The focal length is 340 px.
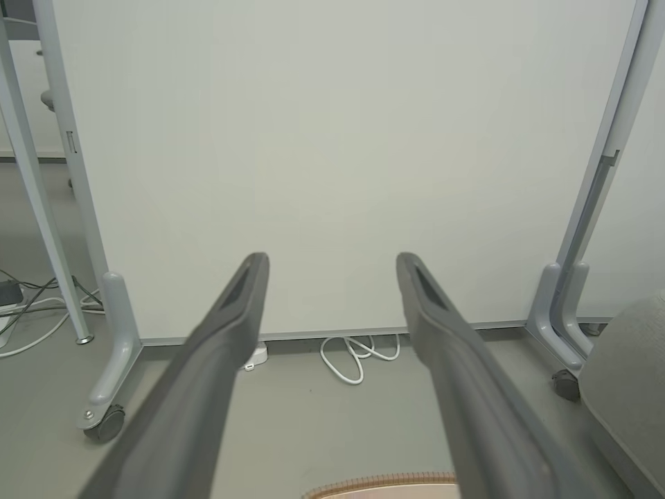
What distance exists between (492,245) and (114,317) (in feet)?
2.681

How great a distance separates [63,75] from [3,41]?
0.254 meters

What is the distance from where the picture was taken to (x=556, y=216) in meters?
0.724

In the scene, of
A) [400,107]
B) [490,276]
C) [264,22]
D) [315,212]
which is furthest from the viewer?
[490,276]

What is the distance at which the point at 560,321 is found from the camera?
0.841 m

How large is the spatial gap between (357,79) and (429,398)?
2.141ft

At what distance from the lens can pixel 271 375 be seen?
0.780 metres

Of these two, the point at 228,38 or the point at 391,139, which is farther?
the point at 391,139

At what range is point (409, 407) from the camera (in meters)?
0.706

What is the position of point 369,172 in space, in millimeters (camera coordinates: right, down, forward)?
(71, -146, 639)

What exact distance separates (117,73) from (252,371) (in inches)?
25.14

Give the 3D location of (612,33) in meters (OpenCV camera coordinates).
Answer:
(0.509, -0.393, 0.563)

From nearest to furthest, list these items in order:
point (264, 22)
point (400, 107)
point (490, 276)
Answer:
point (264, 22)
point (400, 107)
point (490, 276)

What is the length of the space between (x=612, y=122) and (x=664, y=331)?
0.435m

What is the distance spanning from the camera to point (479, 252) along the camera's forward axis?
0.744 meters

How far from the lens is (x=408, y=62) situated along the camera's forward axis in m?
0.559

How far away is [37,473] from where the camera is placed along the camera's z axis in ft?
1.857

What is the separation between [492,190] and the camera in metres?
0.680

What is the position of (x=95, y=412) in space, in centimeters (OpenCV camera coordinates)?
(-42.0, 29.1, 60.7)

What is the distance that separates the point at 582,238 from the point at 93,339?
1.217 metres

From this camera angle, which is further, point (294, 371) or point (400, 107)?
point (294, 371)

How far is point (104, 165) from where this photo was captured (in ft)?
1.935

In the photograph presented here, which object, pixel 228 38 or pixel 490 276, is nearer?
pixel 228 38
